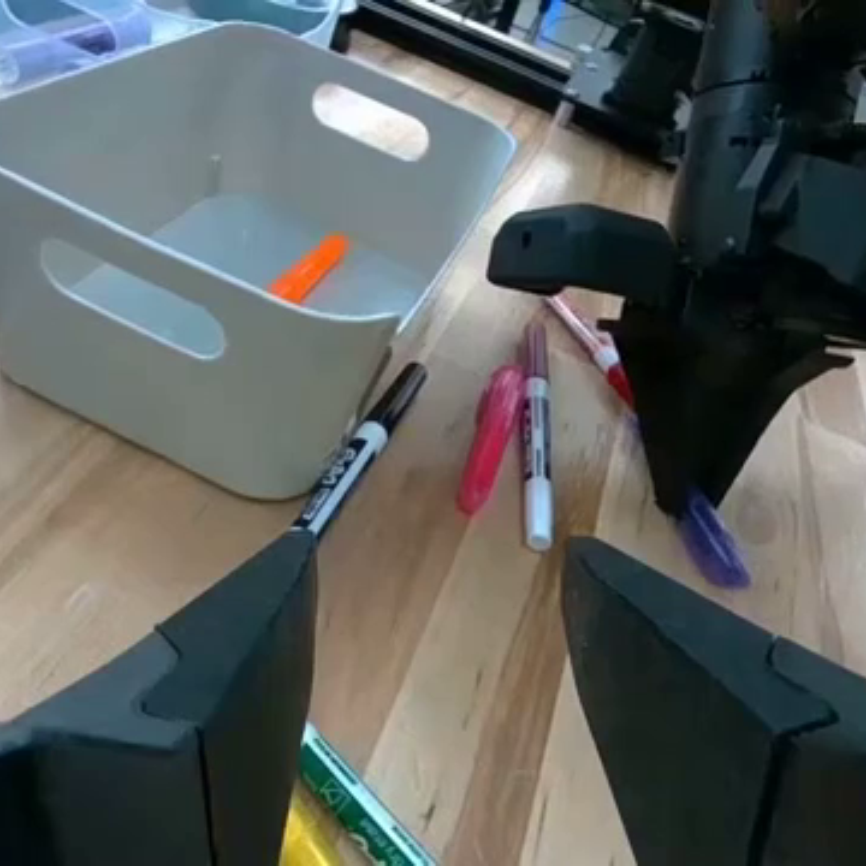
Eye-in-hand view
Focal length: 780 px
The side-to-side move that centers the gripper on the pink marker at (x=487, y=443) is 1.2 inches to the right.
The depth at the pink marker at (x=487, y=443) is 12.7 inches.
To line the gripper up with the white marker at (x=535, y=458), it needs to move 2.0 inches to the right.
The distance between the lens and the black marker at (x=359, y=451) is 11.4 inches.
